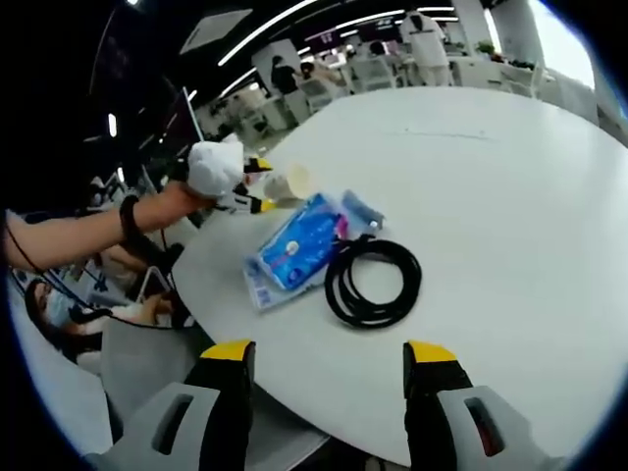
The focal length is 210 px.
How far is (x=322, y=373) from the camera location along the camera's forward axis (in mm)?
191

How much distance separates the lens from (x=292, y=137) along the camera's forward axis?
728 millimetres

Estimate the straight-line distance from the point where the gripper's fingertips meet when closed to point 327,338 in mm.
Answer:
101

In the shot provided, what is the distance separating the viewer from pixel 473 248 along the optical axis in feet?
0.673

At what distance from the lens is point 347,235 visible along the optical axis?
277 millimetres

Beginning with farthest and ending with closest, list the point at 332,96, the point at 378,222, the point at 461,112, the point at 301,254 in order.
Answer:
the point at 332,96 → the point at 461,112 → the point at 301,254 → the point at 378,222

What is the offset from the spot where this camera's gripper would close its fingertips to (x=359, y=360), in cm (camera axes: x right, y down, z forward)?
(2.5, 6.3, 5.9)

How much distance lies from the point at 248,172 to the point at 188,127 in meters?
0.385

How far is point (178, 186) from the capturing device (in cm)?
23.1

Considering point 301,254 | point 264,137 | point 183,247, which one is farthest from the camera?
point 264,137

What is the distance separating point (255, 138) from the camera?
389.0 cm

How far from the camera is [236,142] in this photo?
0.237 metres

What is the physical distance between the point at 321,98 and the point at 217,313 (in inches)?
114.84

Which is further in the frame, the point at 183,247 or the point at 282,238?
the point at 183,247

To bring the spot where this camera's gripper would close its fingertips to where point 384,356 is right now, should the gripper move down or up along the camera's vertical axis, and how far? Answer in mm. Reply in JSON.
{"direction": "down", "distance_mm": 56}

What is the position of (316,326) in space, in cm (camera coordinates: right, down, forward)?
(-0.9, 9.6, 23.0)

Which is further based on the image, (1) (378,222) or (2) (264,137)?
(2) (264,137)

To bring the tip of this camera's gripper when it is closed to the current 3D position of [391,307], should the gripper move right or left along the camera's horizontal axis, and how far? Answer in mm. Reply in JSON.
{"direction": "right", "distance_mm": 58}

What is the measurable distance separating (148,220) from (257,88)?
4.924 m

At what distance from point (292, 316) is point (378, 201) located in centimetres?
21.4

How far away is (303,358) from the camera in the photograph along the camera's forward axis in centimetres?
20.9

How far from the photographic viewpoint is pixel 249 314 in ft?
0.913

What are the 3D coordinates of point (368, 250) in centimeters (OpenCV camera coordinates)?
(5.4, 0.7, 24.7)

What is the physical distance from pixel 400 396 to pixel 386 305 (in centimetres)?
9.8

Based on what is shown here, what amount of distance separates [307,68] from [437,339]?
298.5 cm

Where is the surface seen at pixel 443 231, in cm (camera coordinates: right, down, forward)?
(15.5, -1.8, 23.9)
